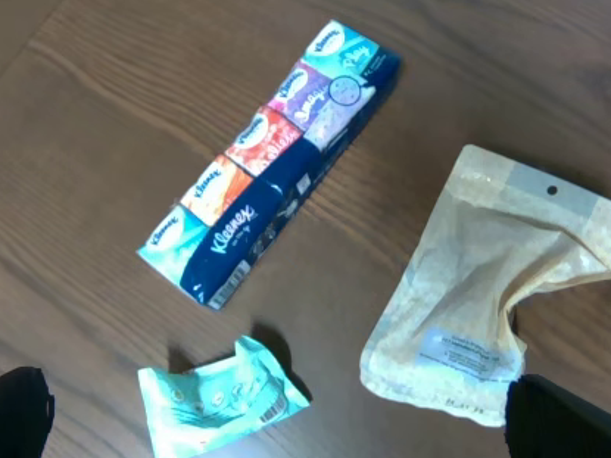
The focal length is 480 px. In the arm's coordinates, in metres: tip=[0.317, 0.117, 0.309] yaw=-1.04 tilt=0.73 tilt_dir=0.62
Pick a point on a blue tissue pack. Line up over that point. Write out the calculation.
Blue tissue pack: at (203, 256)
Where the gripper would land: (305, 368)
Offset right in the picture ≈ -0.077 m
Offset up in the picture ≈ 0.084 m
Picture right, in the arm's axes = (cos(yaw), sin(yaw)) = (cos(-1.04), sin(-1.04)) = (0.506, -0.862)
Picture up, in the arm's axes = (-sin(yaw), cos(yaw)) = (0.862, 0.506)
Move = offset right × picture right + offset up × picture up = -0.077 × (0.506, -0.862) + 0.084 × (0.862, 0.506) = (0.033, 0.109) m
Goal = tip + move = (0.317, 0.117) + (0.033, 0.109) = (0.350, 0.226) m
Distance to move = √(0.033² + 0.109²) = 0.114 m
Lined up before moving (within 0.02 m)? 0.114 ≥ 0.02, so no
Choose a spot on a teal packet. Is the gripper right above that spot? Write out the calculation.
Teal packet: at (209, 404)
Where the gripper would land: (305, 368)
Offset right in the picture ≈ -0.075 m
Offset up in the picture ≈ -0.028 m
Picture right, in the arm's axes = (cos(yaw), sin(yaw)) = (cos(-1.04), sin(-1.04)) = (0.506, -0.862)
Picture up, in the arm's axes = (-sin(yaw), cos(yaw)) = (0.862, 0.506)
Move = offset right × picture right + offset up × picture up = -0.075 × (0.506, -0.862) + (-0.028) × (0.862, 0.506) = (-0.062, 0.050) m
Goal = tip + move = (0.317, 0.117) + (-0.062, 0.050) = (0.255, 0.167) m
Distance to move = √((-0.062)² + 0.050²) = 0.080 m
Lined up (within 0.02 m)? 0.080 ≥ 0.02, so no
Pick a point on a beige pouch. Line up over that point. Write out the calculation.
Beige pouch: at (524, 236)
Where the gripper would land: (305, 368)
Offset right in the picture ≈ 0.174 m
Offset up in the picture ≈ 0.102 m
Picture right, in the arm's axes = (cos(yaw), sin(yaw)) = (cos(-1.04), sin(-1.04)) = (0.506, -0.862)
Picture up, in the arm's axes = (-sin(yaw), cos(yaw)) = (0.862, 0.506)
Move = offset right × picture right + offset up × picture up = 0.174 × (0.506, -0.862) + 0.102 × (0.862, 0.506) = (0.176, -0.098) m
Goal = tip + move = (0.317, 0.117) + (0.176, -0.098) = (0.493, 0.019) m
Distance to move = √(0.176² + (-0.098)²) = 0.201 m
Lined up before moving (within 0.02 m)? 0.201 ≥ 0.02, so no
